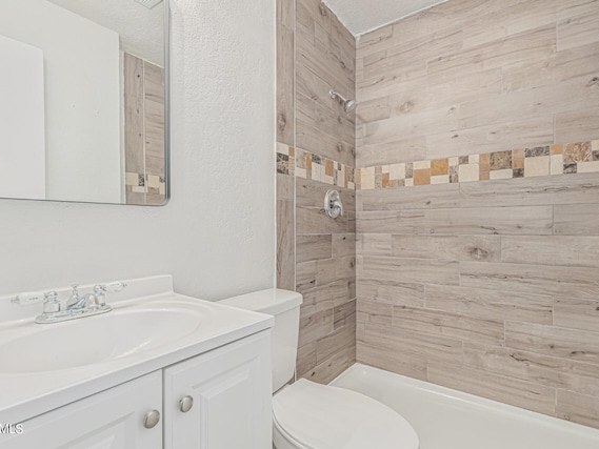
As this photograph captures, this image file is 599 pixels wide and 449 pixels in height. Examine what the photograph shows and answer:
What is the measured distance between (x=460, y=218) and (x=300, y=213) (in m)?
0.92

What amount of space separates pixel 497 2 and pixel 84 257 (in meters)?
2.29

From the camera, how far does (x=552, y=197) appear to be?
5.52 feet

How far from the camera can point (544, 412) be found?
1.70 meters

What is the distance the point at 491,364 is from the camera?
1.82 meters

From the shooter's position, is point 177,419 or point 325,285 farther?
point 325,285

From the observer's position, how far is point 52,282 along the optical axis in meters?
0.84

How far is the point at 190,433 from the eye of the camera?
645mm

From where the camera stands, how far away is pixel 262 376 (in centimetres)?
81

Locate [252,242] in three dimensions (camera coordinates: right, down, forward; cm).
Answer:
(-21, 8, 145)

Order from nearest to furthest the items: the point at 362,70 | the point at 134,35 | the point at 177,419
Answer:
the point at 177,419 → the point at 134,35 → the point at 362,70

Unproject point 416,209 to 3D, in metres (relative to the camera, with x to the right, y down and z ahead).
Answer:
(0.71, -0.09, 2.04)

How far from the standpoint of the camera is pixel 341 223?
2069mm

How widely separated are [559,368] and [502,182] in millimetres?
956

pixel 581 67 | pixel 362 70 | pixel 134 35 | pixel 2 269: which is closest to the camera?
pixel 2 269

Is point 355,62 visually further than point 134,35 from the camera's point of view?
Yes

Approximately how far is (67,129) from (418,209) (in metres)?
1.78

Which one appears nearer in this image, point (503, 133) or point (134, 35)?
point (134, 35)

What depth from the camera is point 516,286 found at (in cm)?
176

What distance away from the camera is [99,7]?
3.13 feet

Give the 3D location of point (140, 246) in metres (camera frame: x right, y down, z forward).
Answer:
(-0.50, 0.07, 1.02)

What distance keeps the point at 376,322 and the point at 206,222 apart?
142 cm

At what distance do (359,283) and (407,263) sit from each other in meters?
0.35
